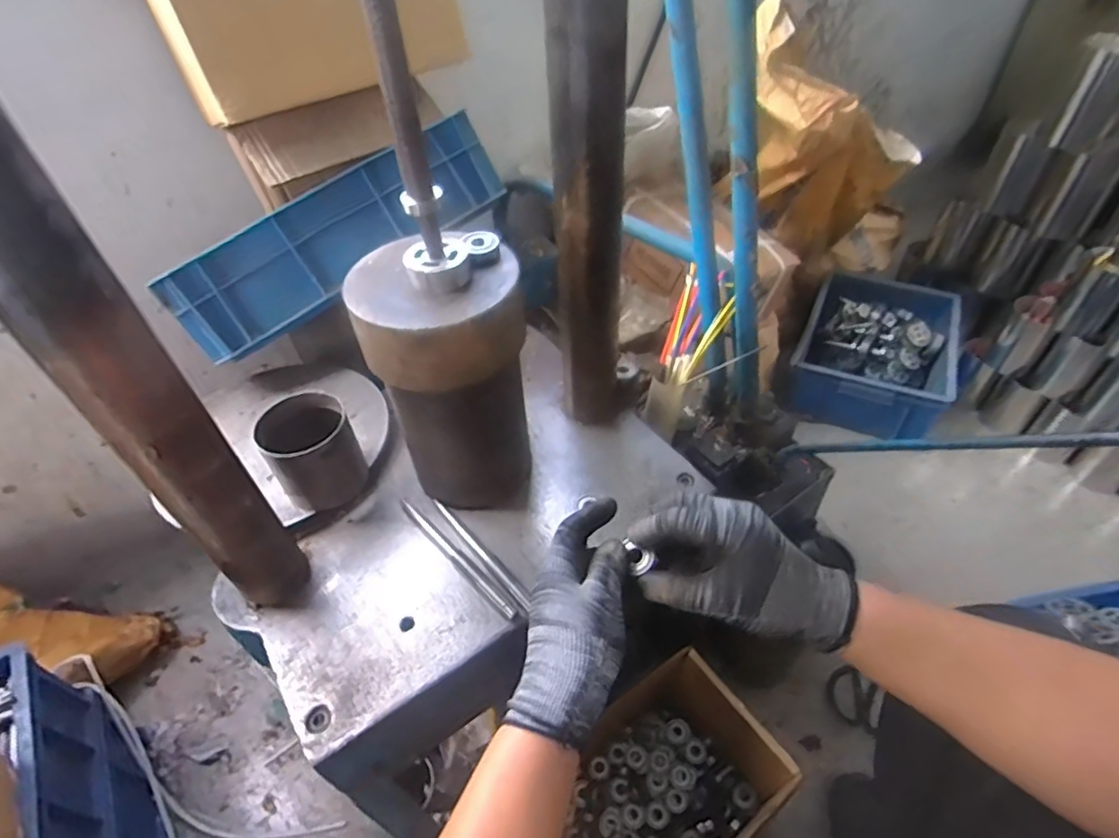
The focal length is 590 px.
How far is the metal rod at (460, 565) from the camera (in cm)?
59.2
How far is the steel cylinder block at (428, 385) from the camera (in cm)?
58.3
